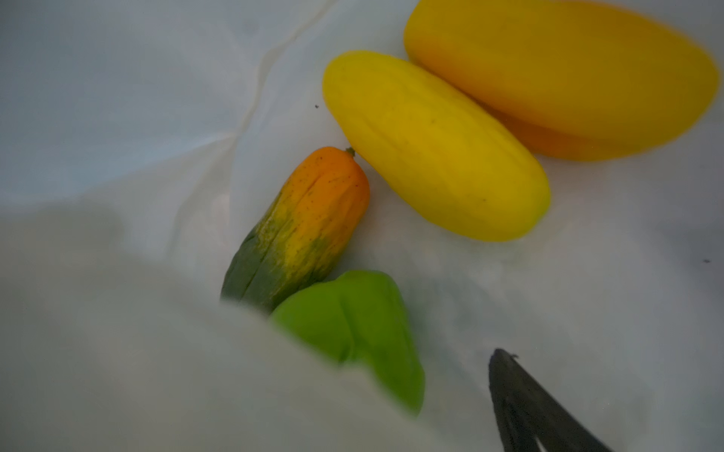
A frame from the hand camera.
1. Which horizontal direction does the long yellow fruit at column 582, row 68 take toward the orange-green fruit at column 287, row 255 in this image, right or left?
left
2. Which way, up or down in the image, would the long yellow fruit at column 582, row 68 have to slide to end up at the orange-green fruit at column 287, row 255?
down
